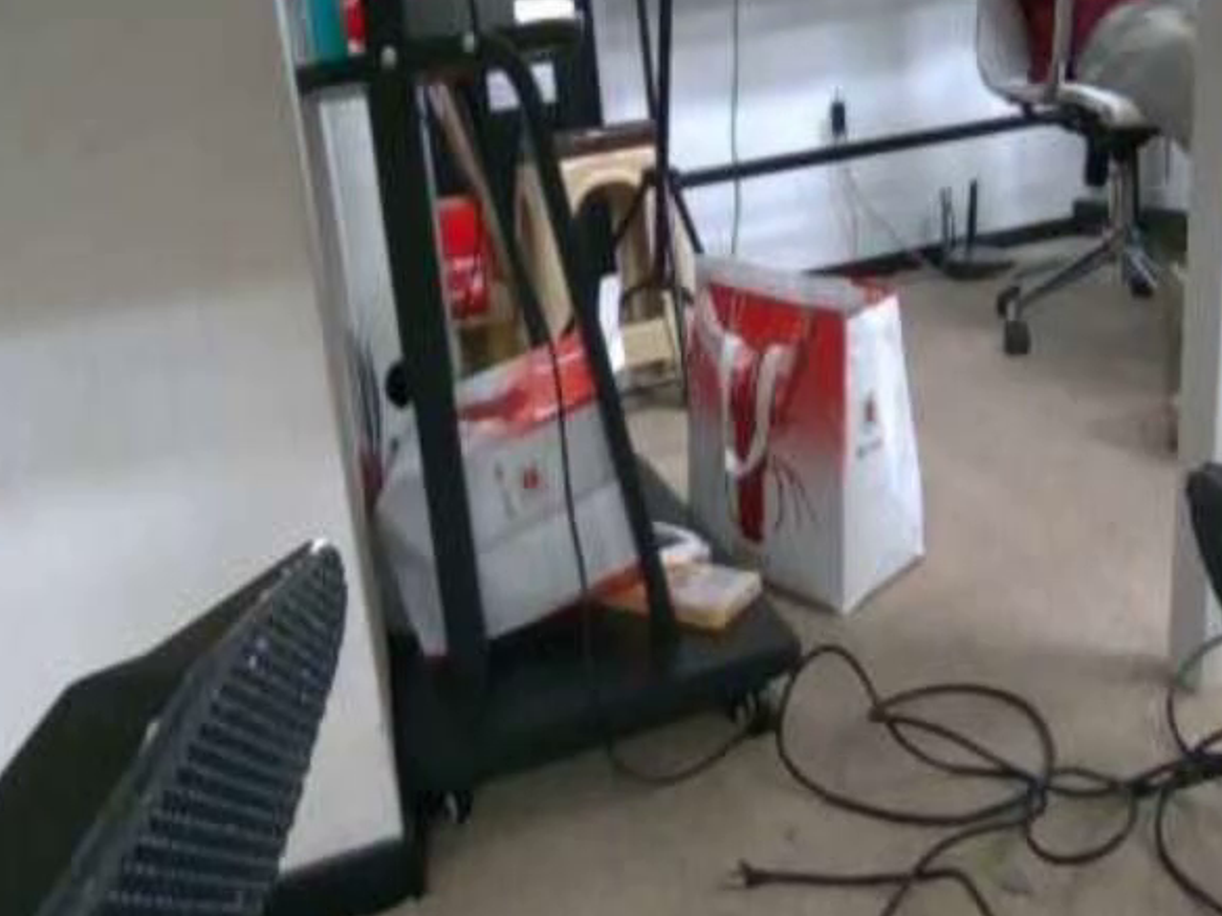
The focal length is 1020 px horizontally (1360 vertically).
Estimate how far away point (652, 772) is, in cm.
103.2
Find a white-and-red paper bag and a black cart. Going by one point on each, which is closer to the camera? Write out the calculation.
White-and-red paper bag: at (801, 426), depth ≈ 126.7 cm
Black cart: at (449, 522), depth ≈ 99.1 cm
Depths: 99.1 < 126.7
Answer: black cart
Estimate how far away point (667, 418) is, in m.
2.134
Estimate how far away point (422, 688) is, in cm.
106.0
